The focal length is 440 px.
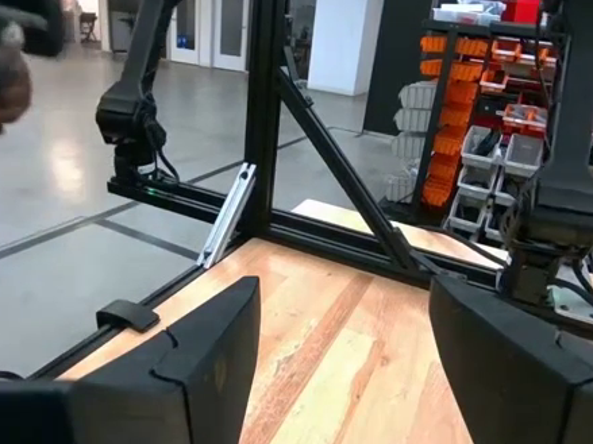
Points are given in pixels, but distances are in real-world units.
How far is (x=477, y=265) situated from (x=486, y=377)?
54.9 centimetres

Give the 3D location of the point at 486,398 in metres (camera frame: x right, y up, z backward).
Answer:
(0.035, -0.032, -0.079)

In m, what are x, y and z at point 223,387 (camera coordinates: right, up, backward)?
(-0.012, -0.028, -0.075)

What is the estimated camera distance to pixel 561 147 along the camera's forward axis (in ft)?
1.359

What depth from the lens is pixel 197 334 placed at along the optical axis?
0.073 metres

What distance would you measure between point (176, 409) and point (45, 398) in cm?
2.3

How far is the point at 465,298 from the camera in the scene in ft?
0.293

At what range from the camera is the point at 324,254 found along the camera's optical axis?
24.03 inches

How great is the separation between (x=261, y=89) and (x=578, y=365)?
0.520 m

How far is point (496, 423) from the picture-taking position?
0.249ft

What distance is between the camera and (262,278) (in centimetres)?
55.1

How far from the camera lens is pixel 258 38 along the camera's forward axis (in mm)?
515

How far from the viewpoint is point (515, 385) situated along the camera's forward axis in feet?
0.233

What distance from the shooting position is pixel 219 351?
0.235 feet

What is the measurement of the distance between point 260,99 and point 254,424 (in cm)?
36.9

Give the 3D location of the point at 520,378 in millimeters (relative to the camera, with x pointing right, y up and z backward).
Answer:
(36, -25, -70)
